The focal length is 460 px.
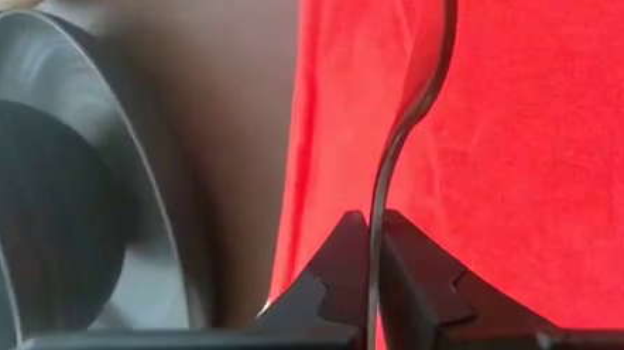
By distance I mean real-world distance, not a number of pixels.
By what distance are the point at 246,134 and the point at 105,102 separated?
96 millimetres

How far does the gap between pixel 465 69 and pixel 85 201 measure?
18.3 centimetres

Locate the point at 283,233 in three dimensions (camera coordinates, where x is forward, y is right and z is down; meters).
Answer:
(0.187, -0.011, 0.023)

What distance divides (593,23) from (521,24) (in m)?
0.016

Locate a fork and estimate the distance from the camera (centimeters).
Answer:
(428,27), 12.8 centimeters

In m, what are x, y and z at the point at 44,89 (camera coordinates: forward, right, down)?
(0.283, -0.162, -0.052)

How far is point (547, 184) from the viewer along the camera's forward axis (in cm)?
11.6

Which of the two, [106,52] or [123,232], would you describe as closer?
[106,52]

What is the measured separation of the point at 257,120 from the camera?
196 millimetres

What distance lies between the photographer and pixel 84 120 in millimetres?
265

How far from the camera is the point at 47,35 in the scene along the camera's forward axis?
254 mm

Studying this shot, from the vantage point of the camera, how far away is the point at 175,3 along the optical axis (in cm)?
21.1

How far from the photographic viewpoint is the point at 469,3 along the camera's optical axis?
0.117 metres

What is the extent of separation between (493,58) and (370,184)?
0.058m

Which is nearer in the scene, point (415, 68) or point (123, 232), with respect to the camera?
point (415, 68)

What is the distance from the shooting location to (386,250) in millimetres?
84

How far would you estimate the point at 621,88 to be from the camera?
9.9 centimetres

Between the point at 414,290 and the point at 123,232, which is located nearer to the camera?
the point at 414,290
